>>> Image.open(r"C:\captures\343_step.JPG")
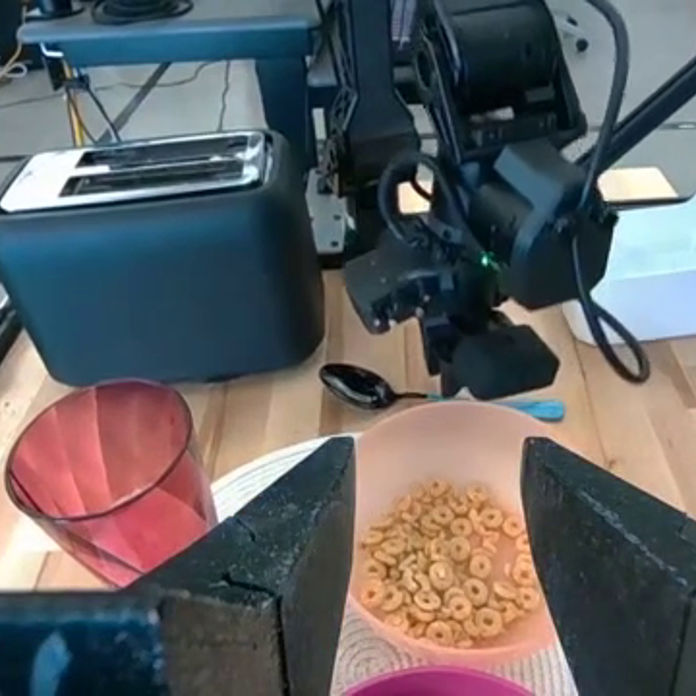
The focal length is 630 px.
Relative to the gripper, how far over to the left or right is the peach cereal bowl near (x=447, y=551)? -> 1.3in to the right
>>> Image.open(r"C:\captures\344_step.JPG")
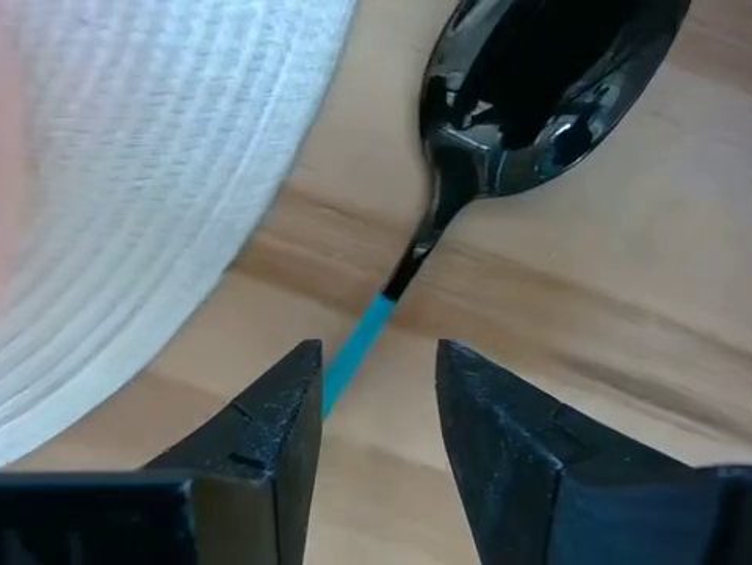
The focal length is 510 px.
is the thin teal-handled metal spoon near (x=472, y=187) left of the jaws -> No
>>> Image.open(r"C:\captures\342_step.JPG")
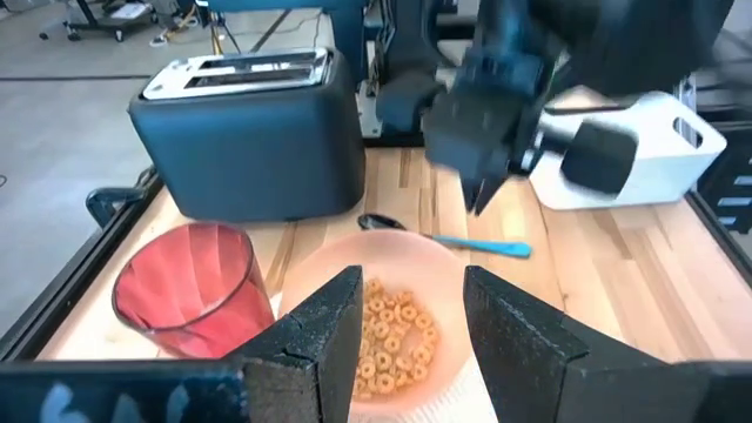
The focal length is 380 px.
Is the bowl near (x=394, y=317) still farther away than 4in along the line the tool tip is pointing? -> Yes
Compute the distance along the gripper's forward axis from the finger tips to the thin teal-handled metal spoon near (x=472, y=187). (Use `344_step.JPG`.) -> 0.8in
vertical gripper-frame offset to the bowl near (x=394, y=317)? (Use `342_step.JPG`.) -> 6.7in down
